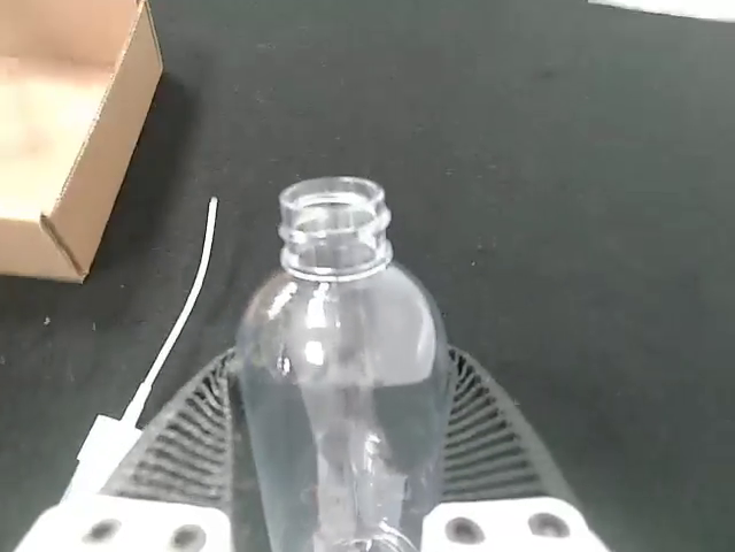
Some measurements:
the spot at [581, 491] distance from viewpoint ... 22.1 cm
the spot at [63, 435] distance to camera ... 21.5 cm
range to the spot at [533, 240] ... 27.4 cm
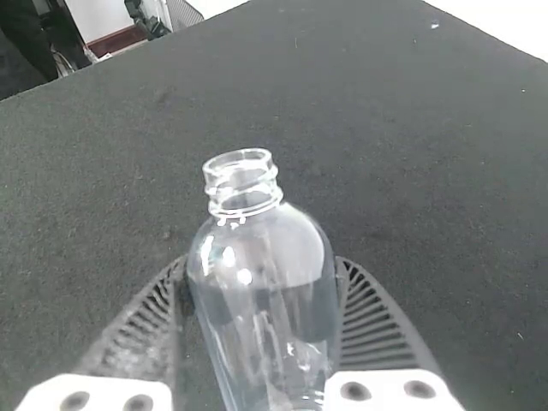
the spot at [530, 169] distance from viewpoint ... 27.0 cm
the spot at [381, 334] distance to camera ... 9.3 cm
range to the spot at [414, 312] ... 23.3 cm
